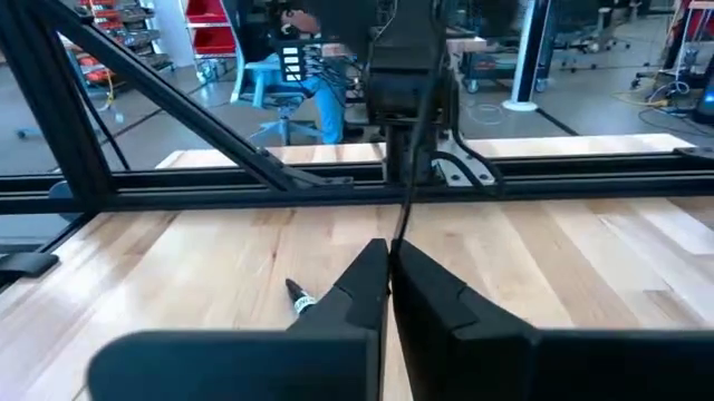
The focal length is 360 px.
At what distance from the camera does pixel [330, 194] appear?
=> around 40.8 centimeters
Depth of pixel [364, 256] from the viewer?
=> around 9.2 centimeters
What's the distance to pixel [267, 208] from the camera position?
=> around 41.9 centimeters
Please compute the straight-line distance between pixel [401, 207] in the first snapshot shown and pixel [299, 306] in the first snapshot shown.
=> around 17.5 centimeters
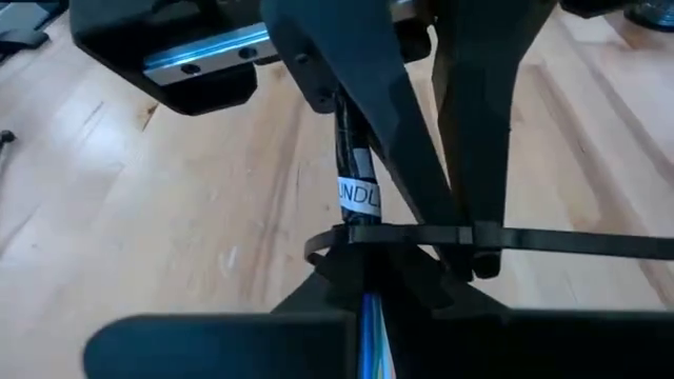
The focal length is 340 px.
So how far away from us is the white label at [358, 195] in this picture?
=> around 9.6 centimeters
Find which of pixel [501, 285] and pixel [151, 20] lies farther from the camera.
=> pixel [501, 285]
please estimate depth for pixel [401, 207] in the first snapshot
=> around 40.3 centimeters
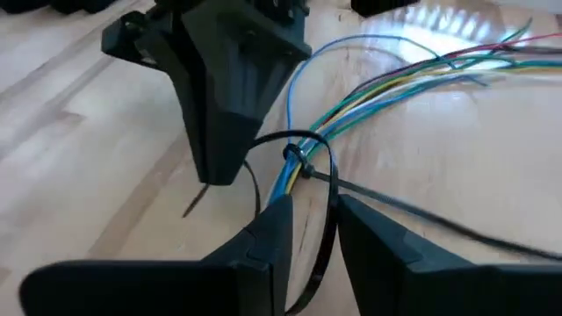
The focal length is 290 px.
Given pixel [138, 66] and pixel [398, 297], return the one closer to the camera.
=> pixel [398, 297]
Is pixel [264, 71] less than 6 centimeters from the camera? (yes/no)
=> no
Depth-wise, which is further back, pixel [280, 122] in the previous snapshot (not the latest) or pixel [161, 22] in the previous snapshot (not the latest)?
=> pixel [280, 122] in the previous snapshot (not the latest)
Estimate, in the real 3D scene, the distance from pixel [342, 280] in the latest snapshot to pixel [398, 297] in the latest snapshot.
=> around 8.3 centimeters
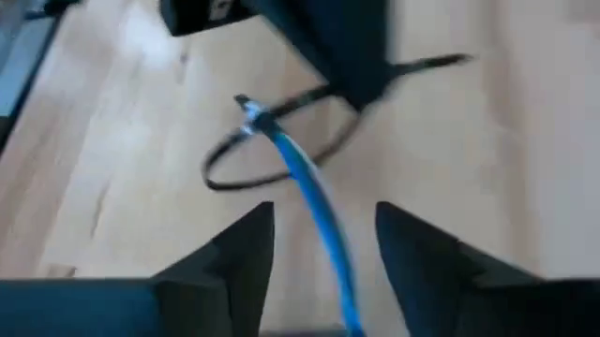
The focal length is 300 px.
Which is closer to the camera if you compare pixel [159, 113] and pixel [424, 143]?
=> pixel [424, 143]
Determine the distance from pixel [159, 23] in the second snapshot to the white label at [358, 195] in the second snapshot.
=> around 7.5 centimeters
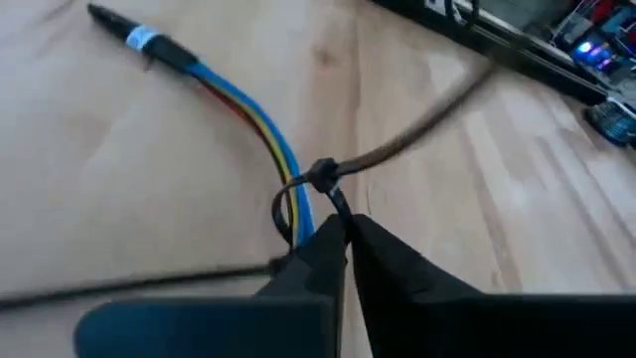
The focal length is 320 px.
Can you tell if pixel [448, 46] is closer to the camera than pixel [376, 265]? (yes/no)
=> no
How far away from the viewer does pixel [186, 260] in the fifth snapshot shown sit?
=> around 12.6 centimeters
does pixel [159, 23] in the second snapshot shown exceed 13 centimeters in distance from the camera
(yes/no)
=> no
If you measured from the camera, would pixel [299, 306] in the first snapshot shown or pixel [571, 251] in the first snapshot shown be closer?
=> pixel [299, 306] in the first snapshot shown
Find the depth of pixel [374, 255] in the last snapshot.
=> around 7.6 centimeters
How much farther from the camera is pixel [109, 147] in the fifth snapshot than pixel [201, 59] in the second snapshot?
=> 3.5 centimeters
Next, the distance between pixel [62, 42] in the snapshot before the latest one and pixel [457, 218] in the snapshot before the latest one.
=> around 39.4 centimeters
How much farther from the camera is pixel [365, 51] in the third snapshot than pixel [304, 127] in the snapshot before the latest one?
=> 5.8 centimeters
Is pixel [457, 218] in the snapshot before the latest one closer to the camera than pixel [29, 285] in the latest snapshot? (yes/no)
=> no
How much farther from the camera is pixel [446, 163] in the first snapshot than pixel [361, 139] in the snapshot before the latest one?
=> 22.6 centimeters
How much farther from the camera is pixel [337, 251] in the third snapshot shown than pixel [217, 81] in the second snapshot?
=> 2.2 centimeters
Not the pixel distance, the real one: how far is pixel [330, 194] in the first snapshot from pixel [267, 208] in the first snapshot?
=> around 7.7 centimeters
